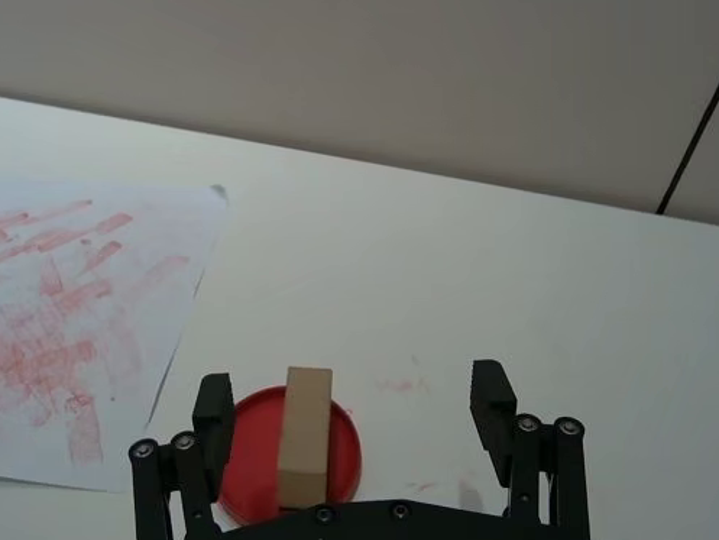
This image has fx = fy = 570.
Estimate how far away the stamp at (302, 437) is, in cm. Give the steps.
Real span ≈ 1.9 cm
Edge pixels: (282, 436), (329, 439)
Span in the image = sqrt((329 - 282)^2 + (439 - 436)^2) = 47 px
Distance from the camera = focal length * real span / span in the image = 570 * 1.9 / 47 = 23.0 cm
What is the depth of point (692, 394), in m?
0.299
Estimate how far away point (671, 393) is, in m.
0.299
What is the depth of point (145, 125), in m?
0.430
